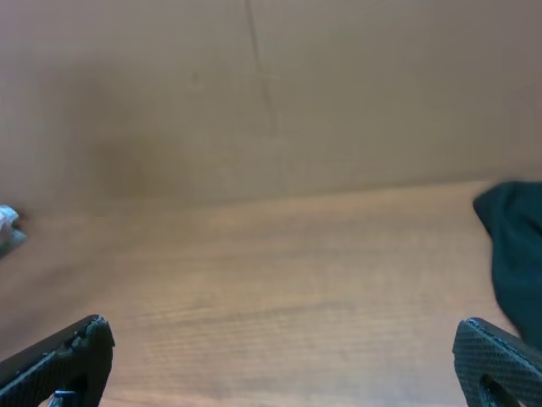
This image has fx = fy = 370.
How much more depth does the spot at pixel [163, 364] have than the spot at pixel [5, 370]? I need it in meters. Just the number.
0.328
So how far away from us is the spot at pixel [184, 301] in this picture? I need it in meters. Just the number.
0.475
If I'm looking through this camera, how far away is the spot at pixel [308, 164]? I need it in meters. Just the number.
0.617
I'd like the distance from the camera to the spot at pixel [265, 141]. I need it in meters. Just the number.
0.605
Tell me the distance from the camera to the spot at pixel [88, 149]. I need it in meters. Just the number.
0.670
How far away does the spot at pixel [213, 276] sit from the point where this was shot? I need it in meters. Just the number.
0.507
